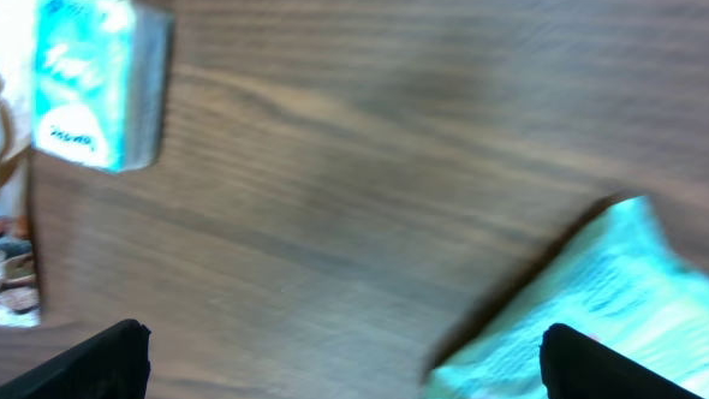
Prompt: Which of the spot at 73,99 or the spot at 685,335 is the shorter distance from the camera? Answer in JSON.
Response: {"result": "spot at 685,335"}

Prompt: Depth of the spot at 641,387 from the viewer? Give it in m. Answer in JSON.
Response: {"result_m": 0.064}

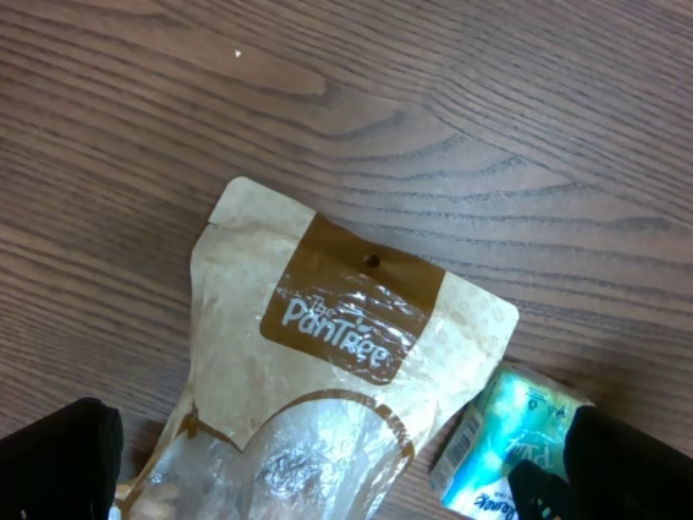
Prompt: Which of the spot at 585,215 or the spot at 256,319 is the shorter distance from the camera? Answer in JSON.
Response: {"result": "spot at 256,319"}

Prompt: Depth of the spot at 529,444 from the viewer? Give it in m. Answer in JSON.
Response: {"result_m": 0.221}

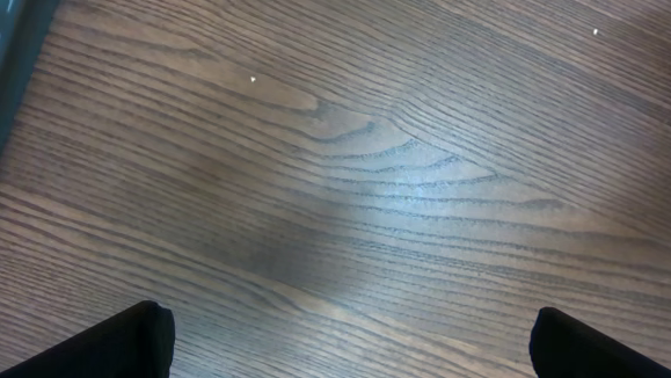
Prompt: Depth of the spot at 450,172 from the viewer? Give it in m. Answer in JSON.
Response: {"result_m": 0.256}

